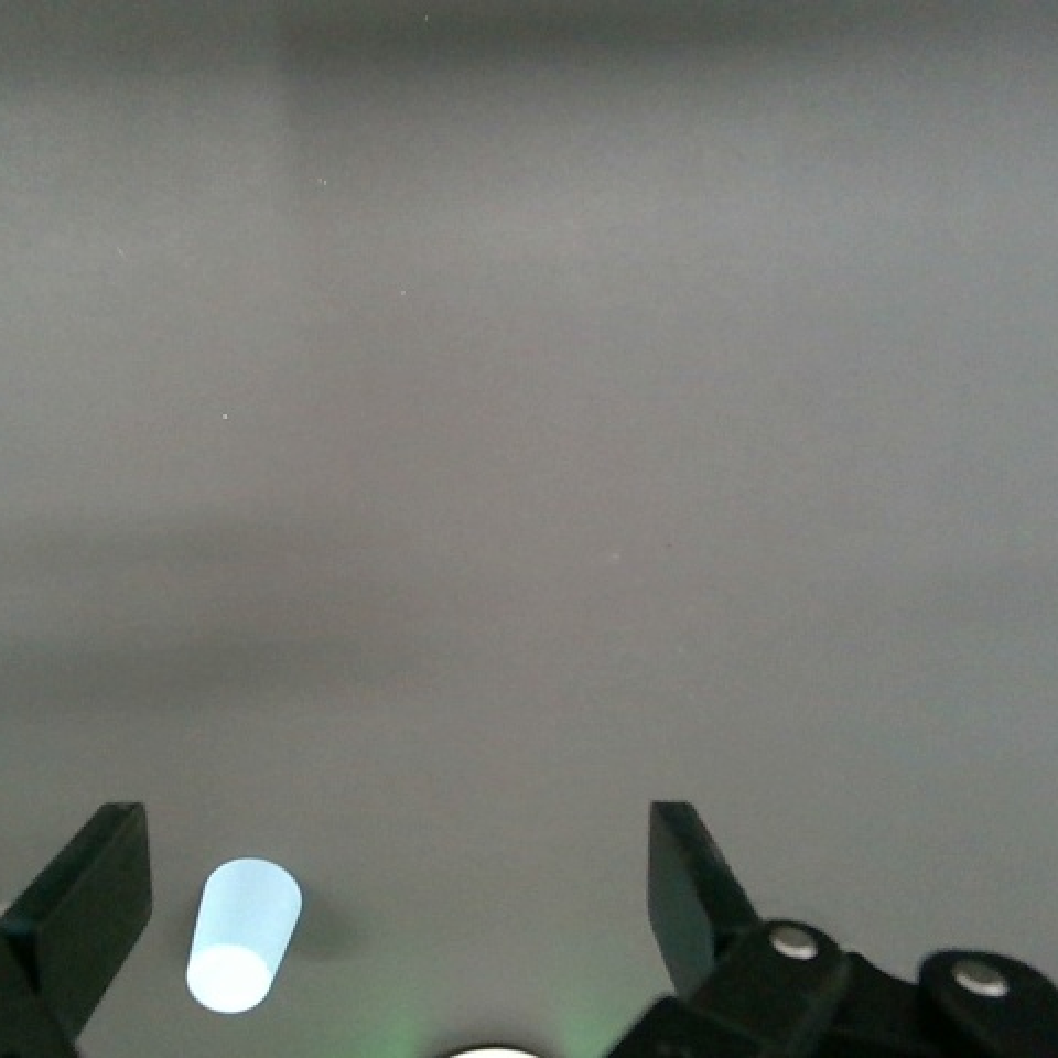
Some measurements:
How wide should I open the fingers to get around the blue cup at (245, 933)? Best guess: 2.7 inches.
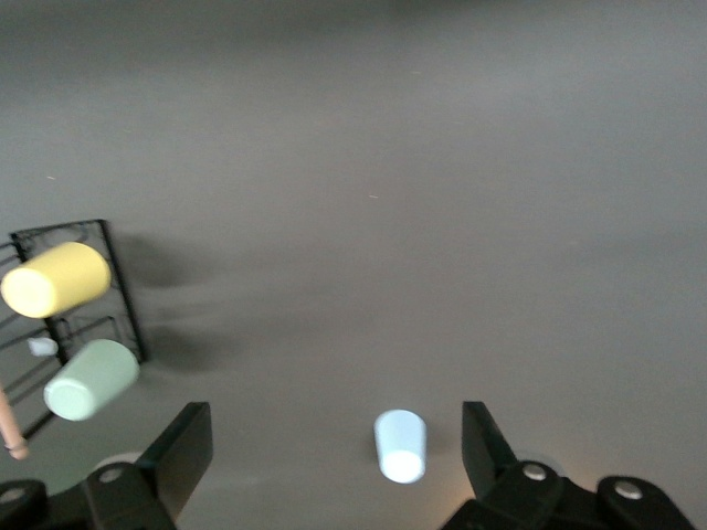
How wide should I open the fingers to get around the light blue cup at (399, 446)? Best guess: 2.9 inches.
